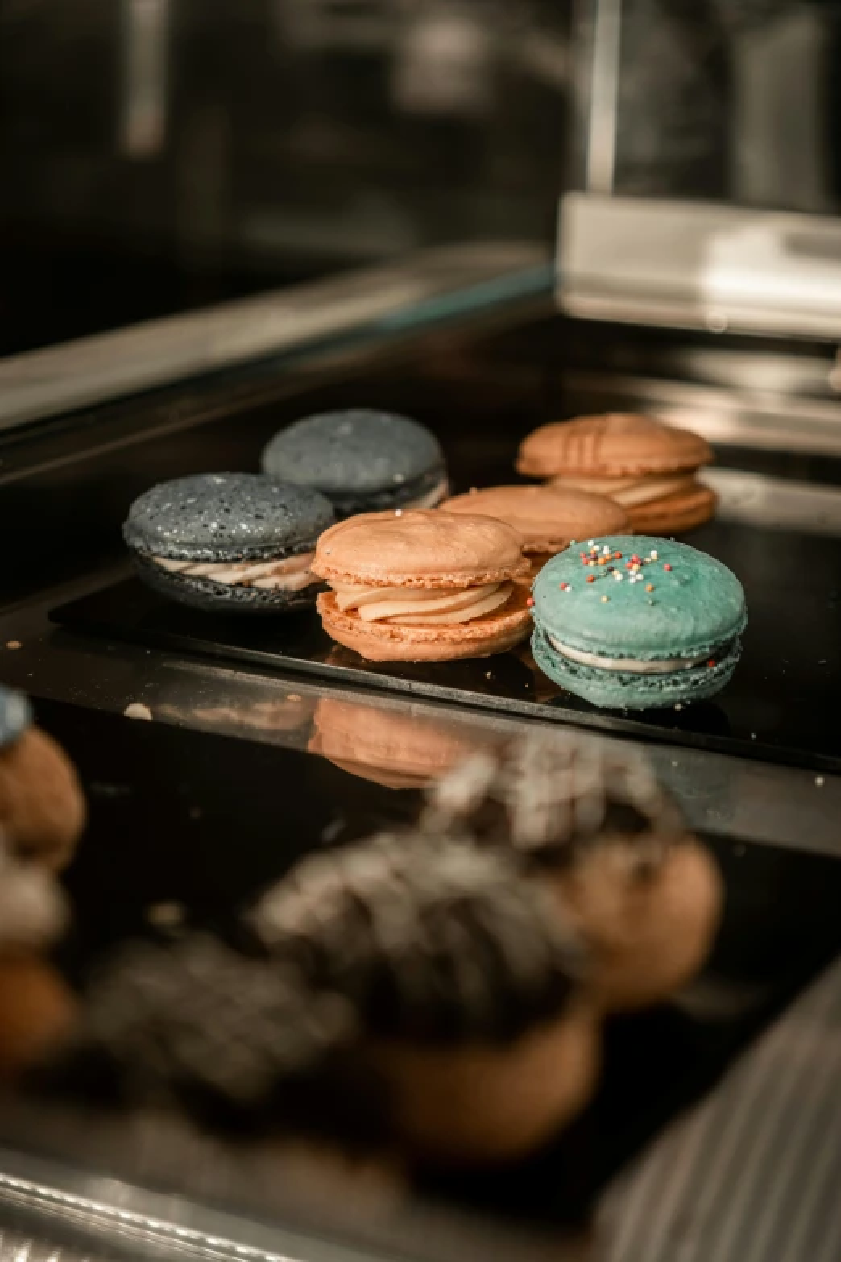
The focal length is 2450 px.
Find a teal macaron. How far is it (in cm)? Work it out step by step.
Position in the image: (637, 622)
Edges: (532, 611), (741, 631)
Span in pixels = √((741 - 532)² + (631 - 611)²) = 210 px
Real span ≈ 4.5 cm
Distance = focal length · real span / span in pixels = 2450 · 4.5 / 210 = 52.5 cm
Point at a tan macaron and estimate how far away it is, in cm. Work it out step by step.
Position in the image: (422, 585)
Edges: (313, 571), (527, 593)
Span in pixels = √((527 - 313)² + (593 - 571)²) = 215 px
Real span ≈ 4.8 cm
Distance = focal length · real span / span in pixels = 2450 · 4.8 / 215 = 54.7 cm
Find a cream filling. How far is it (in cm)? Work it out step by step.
Position in the image: (421, 603)
Edges: (337, 603), (506, 600)
Span in pixels = √((506 - 337)² + (603 - 600)²) = 169 px
Real span ≈ 3.8 cm
Distance = focal length · real span / span in pixels = 2450 · 3.8 / 169 = 55.1 cm
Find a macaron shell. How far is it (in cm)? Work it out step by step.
Position in the image: (419, 550)
Edges: (316, 550), (521, 550)
Span in pixels = 521 - 316 = 205 px
Real span ≈ 4.6 cm
Distance = focal length · real span / span in pixels = 2450 · 4.6 / 205 = 55.0 cm
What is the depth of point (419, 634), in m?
0.54
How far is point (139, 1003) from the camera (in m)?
0.40
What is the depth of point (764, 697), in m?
0.53
